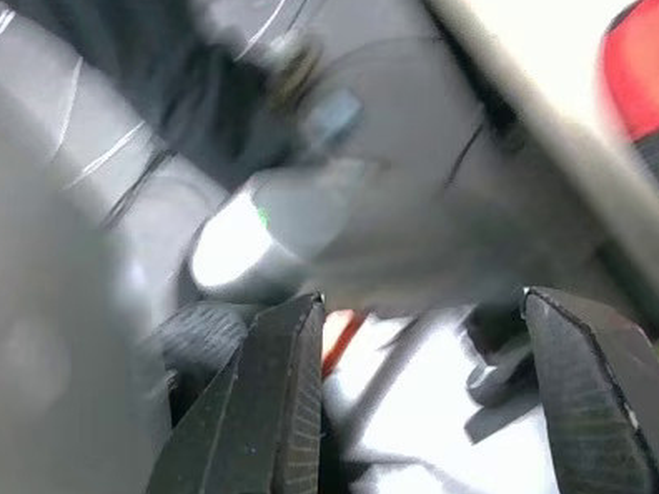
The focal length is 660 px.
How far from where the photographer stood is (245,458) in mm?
66

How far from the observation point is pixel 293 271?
41.1 cm

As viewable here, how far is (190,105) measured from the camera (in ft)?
3.164

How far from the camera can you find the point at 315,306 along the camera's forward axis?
0.100 metres

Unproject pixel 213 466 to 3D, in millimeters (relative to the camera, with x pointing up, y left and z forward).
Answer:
(-22, 12, 66)

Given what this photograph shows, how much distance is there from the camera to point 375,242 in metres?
0.418

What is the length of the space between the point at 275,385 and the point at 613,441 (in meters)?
0.037

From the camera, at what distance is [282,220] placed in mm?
411

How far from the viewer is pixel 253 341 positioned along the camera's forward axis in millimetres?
86

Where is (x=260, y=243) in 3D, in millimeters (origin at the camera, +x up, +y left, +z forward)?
(2, 43, 410)

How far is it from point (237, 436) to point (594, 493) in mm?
42

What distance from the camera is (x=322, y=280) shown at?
1.356ft

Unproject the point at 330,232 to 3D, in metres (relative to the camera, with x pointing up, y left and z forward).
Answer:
(0.009, 0.000, 0.410)

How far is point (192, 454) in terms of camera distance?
0.228 feet

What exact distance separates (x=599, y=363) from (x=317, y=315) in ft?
0.136

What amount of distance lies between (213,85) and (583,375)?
0.952 metres
